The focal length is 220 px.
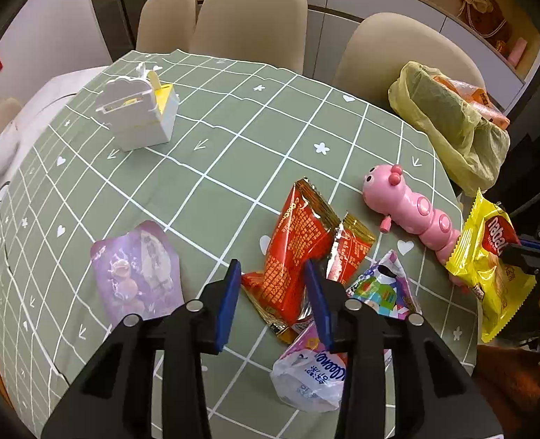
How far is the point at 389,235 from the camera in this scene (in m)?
0.150

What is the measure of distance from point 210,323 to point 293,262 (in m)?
0.058

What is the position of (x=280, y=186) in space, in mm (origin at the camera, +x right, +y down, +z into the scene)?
(8, -25, 162)

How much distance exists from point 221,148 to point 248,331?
144 mm

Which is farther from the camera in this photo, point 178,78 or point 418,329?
point 178,78

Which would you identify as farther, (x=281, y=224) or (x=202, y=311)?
(x=281, y=224)

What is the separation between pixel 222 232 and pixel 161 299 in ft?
0.212

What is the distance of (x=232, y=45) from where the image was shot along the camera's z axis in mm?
576

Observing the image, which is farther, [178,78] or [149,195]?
[178,78]

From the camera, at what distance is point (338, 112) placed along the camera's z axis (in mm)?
201

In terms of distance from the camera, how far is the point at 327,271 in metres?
0.111

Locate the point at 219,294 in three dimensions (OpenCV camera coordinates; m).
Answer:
(-0.022, 0.033, 0.087)

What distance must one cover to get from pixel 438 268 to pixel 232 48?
2.768 ft

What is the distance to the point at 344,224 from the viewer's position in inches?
4.81

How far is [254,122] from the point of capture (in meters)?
0.188

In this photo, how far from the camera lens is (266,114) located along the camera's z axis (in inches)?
7.63

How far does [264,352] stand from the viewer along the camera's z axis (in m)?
0.118

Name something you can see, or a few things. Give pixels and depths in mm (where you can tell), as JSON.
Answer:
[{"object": "white plastic pack", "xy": [308, 379]}, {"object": "pink caterpillar toy", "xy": [406, 207], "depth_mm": 133}, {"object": "purple packet", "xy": [137, 267], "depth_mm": 133}, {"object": "red snack wrapper", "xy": [294, 249], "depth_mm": 116}, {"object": "green checked tablecloth", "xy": [221, 137], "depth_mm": 179}, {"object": "smaller red wrapper", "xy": [350, 249], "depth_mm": 119}]
